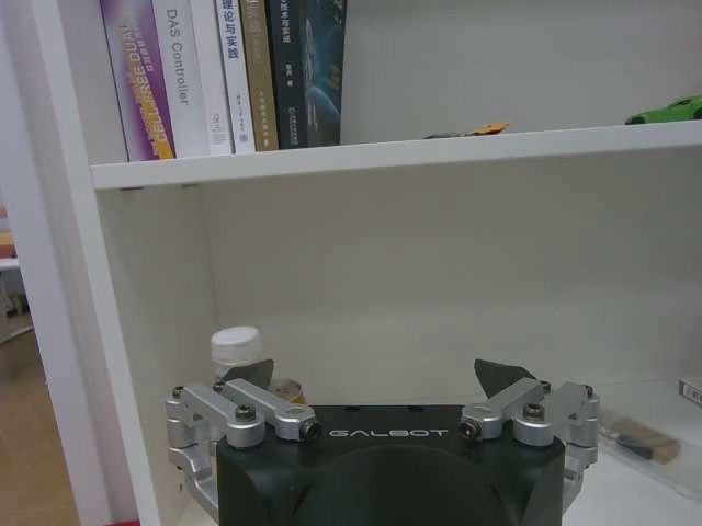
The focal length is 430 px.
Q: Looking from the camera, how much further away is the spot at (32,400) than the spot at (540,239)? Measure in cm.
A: 172.1
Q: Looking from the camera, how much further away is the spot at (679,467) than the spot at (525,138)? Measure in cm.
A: 12.0
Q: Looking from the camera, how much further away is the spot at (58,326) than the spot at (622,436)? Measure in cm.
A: 12.2
